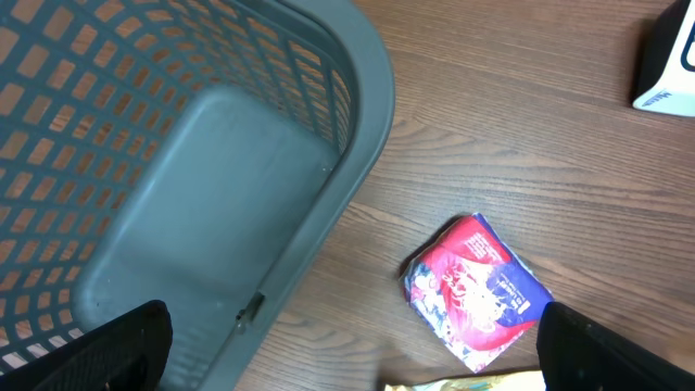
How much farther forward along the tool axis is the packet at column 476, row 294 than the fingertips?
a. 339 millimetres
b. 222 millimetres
b. 222 millimetres
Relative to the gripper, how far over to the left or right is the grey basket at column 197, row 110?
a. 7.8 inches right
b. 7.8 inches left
b. 7.8 inches left
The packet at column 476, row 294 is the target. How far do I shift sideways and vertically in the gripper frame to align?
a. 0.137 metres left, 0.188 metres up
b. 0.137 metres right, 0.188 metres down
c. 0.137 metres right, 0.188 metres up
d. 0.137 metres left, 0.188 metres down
b. 0.137 metres right, 0.188 metres down
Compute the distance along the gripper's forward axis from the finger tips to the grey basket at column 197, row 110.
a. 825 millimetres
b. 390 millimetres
b. 390 millimetres
